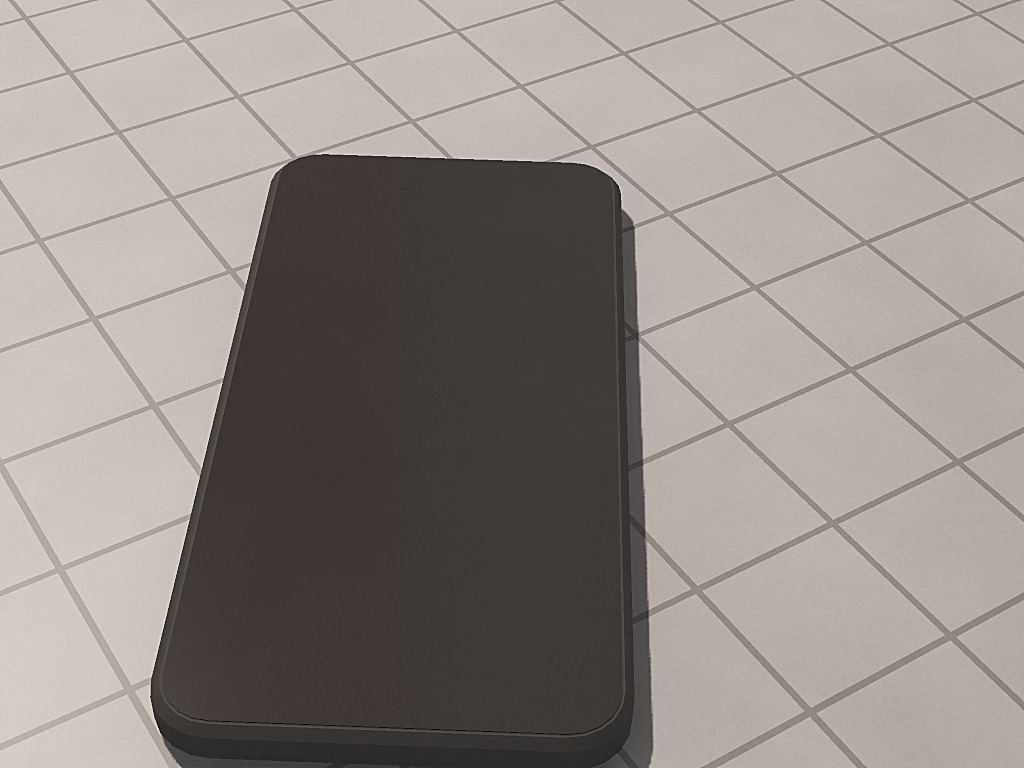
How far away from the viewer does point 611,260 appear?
0.339m

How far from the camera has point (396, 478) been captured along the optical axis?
29.2 cm

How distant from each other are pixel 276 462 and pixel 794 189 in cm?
14.1

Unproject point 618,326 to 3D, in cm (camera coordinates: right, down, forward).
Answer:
(2.0, -1.1, 32.5)

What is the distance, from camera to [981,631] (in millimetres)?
280

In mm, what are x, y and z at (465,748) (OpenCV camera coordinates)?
(-7, 54, 253)

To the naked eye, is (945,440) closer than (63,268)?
Yes

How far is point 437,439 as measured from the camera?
0.300 metres

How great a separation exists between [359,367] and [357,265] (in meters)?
0.031

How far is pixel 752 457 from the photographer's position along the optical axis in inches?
12.19

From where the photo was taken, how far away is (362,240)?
1.124 feet

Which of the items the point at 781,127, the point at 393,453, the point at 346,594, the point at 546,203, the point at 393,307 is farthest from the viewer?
the point at 781,127

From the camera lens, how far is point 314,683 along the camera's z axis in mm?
259

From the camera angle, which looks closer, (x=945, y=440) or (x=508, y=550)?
(x=508, y=550)

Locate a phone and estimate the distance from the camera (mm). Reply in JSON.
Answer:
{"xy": [415, 479], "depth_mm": 292}

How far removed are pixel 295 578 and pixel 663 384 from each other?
0.087 metres

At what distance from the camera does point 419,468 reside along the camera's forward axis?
294mm

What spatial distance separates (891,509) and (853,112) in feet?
0.426
